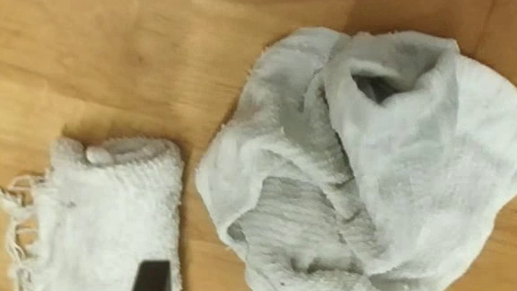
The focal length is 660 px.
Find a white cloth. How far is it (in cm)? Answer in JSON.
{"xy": [384, 142], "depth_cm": 31.1}
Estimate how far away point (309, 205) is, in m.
0.367
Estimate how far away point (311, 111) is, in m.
0.355
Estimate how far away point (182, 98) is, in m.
0.394
